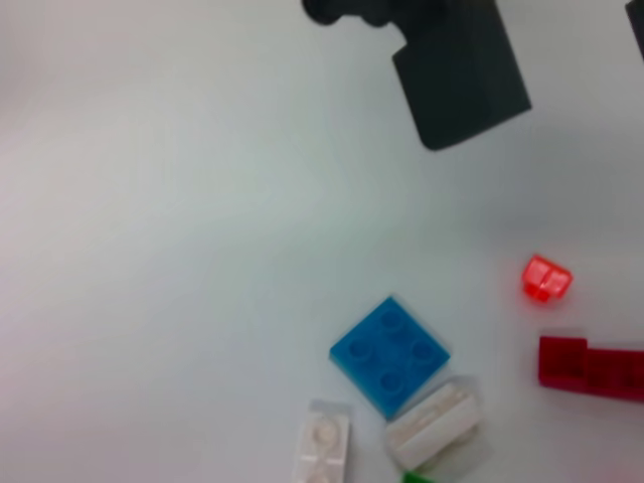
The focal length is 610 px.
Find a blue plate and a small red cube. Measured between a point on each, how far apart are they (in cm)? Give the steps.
Blue plate: at (389, 354), depth ≈ 21.7 cm
Small red cube: at (545, 276), depth ≈ 22.7 cm
Difference in the image plane ≈ 6.5 cm
Depth difference = 22.7 - 21.7 = 1.0 cm
Total distance = √(difference in the image plane² + depth difference²) = √(6.5² + 1.0²) = 6.6 cm
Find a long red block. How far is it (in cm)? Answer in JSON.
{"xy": [591, 366], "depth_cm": 21.5}
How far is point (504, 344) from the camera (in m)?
0.228
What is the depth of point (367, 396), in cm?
21.7
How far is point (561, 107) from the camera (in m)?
0.274
